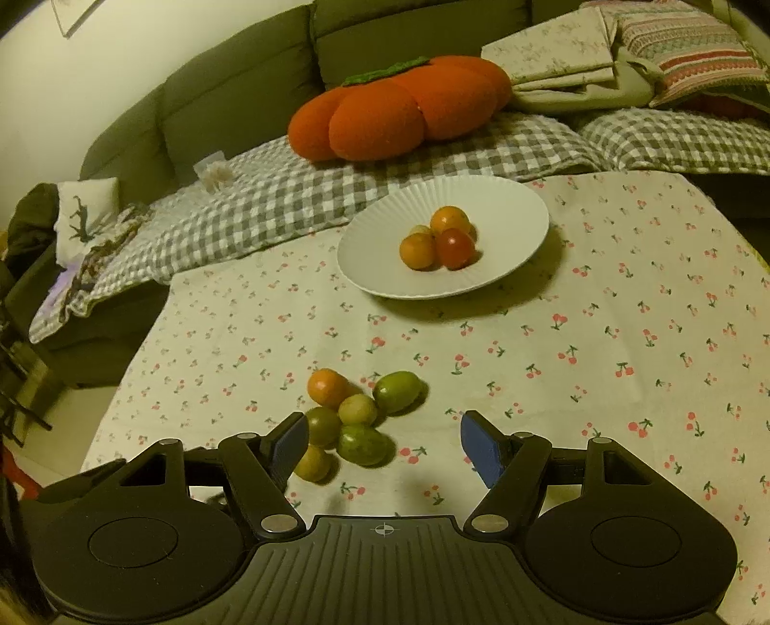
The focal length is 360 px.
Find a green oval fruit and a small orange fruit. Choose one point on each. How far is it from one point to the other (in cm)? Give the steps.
Green oval fruit: at (325, 424), depth ≈ 23.7 cm
Small orange fruit: at (327, 387), depth ≈ 25.1 cm
Difference in the image plane ≈ 2.4 cm
Depth difference = 25.1 - 23.7 = 1.4 cm
Total distance = √(difference in the image plane² + depth difference²) = √(2.4² + 1.4²) = 2.8 cm
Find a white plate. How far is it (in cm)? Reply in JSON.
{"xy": [509, 216], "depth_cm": 33.4}
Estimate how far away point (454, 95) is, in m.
0.38
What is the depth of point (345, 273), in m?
0.32
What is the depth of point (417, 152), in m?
0.45
